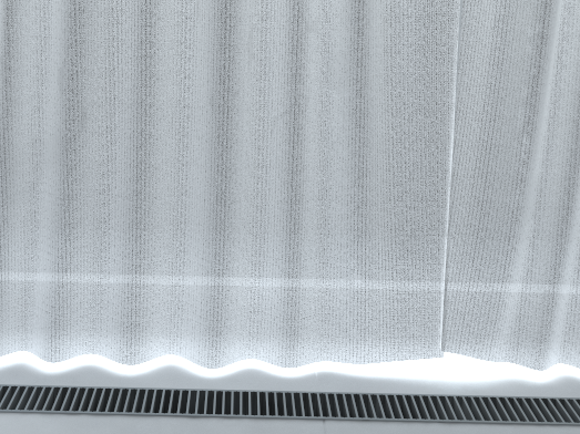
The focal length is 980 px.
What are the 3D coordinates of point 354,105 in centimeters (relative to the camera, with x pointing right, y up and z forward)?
(12, 21, 187)

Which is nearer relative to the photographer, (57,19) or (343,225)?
(57,19)

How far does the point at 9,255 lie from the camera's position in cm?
195

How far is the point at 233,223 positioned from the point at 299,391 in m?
0.35

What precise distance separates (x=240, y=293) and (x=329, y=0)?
2.01ft

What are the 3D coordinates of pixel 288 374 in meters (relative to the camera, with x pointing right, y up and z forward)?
(0.00, -0.32, 2.02)

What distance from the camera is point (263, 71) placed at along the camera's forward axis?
6.26ft

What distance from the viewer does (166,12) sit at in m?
1.85

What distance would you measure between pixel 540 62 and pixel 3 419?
1.19 m

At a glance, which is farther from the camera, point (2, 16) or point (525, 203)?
point (525, 203)

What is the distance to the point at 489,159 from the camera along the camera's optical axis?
1.96 metres

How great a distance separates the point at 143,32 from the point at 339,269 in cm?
61

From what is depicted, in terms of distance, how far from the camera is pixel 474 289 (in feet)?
6.63

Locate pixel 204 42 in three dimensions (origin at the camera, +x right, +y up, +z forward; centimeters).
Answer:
(-16, 34, 186)

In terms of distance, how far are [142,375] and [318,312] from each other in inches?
14.9

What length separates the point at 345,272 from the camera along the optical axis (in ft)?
6.53

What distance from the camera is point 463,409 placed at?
6.39 ft

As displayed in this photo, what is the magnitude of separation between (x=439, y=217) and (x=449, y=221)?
22mm

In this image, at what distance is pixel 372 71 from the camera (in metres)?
1.87

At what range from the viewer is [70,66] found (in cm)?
183
